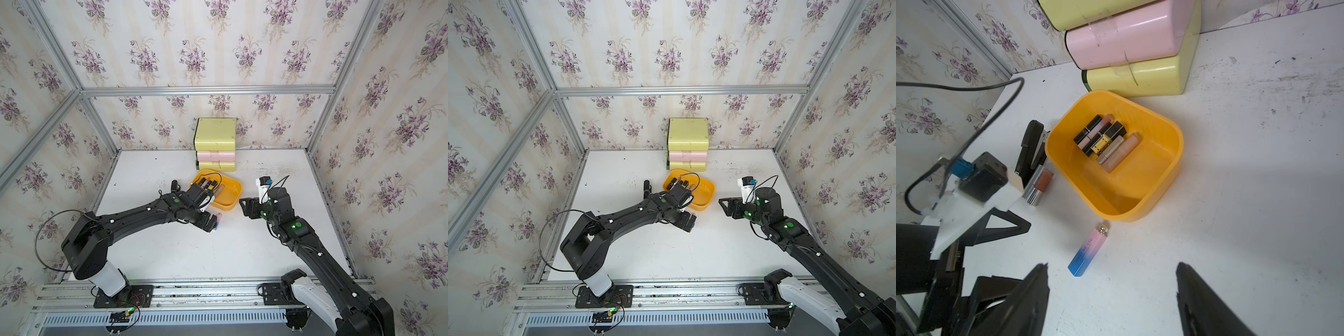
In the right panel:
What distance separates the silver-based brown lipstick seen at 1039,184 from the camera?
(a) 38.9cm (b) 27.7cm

a

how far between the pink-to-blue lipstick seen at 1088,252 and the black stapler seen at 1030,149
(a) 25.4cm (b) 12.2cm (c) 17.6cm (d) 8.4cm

a

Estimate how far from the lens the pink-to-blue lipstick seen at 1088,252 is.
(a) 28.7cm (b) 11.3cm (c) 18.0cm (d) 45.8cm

a

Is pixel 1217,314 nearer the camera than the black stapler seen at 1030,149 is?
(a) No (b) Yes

b

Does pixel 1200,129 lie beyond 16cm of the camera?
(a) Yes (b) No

a

